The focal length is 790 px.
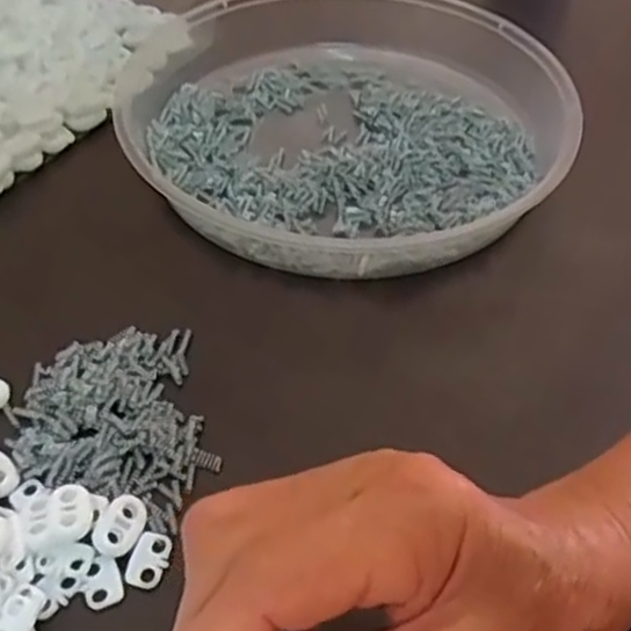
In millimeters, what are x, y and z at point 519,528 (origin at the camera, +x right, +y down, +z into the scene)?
(49, 52, 189)

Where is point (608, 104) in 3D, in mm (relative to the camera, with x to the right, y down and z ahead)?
(337, -242, 896)

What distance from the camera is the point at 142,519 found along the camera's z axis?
0.939 ft

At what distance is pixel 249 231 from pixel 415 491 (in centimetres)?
19.1

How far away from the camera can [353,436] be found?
320 millimetres

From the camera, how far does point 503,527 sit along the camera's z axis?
185mm

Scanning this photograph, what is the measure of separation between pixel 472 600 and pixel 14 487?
0.618 ft

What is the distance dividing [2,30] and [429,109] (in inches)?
10.43

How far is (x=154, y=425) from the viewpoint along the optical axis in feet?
1.022

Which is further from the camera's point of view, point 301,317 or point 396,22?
point 396,22

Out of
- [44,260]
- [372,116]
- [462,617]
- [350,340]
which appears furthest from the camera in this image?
[372,116]

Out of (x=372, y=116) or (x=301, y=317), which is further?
(x=372, y=116)

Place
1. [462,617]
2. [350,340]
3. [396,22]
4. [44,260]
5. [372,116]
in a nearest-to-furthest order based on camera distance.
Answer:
[462,617]
[350,340]
[44,260]
[372,116]
[396,22]

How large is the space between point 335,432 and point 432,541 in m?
0.146

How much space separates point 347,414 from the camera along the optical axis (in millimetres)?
327

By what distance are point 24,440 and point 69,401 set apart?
2.1cm

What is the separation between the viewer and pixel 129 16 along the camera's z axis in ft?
1.726

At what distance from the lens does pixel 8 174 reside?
1.358ft

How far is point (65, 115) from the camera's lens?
447mm

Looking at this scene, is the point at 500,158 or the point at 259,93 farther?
the point at 259,93

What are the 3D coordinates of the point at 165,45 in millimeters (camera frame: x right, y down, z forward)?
(-94, -169, 507)

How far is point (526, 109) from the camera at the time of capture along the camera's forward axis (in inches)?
17.70

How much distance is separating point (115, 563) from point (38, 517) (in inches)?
1.21
